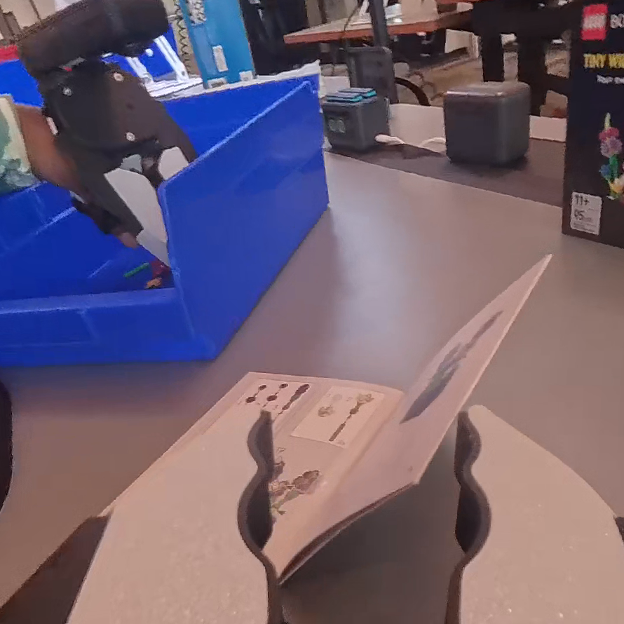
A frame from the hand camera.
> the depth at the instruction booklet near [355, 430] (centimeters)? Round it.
Its depth is about 26 centimeters.
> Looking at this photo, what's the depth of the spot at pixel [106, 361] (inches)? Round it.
I'd estimate 15 inches.
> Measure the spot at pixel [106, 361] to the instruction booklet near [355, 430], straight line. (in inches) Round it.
About 8 inches apart.
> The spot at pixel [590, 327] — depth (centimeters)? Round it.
About 29 centimeters.
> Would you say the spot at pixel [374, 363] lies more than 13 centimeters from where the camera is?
Yep.
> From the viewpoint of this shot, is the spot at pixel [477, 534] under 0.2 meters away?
Yep.
